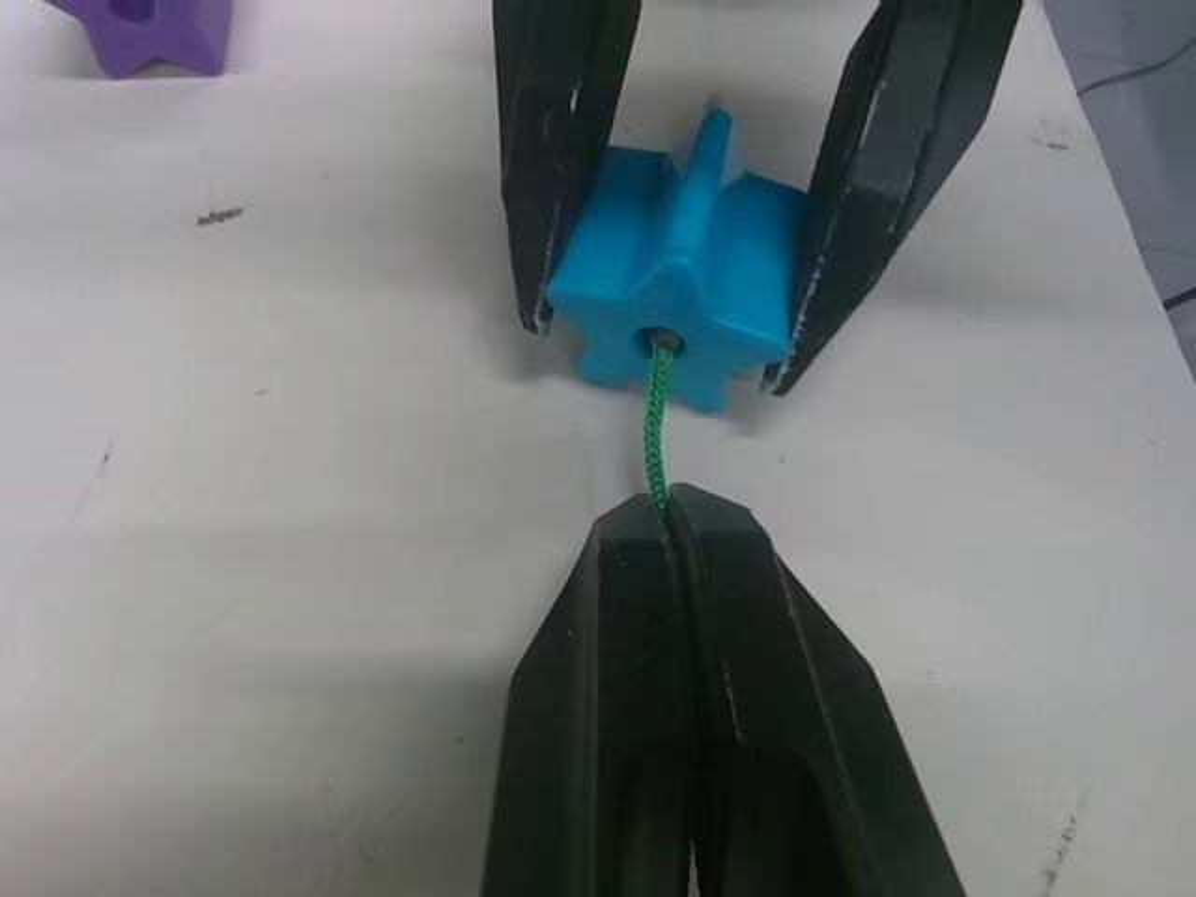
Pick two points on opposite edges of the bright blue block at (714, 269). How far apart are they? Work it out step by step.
Actual size ≈ 3.1 cm
Opposite edges: (583, 212), (792, 304)
Size in pixels = √((792 − 583)² + (304 − 212)²) = 228 px
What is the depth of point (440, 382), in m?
0.11
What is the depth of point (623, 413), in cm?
11.1
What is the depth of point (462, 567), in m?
0.10
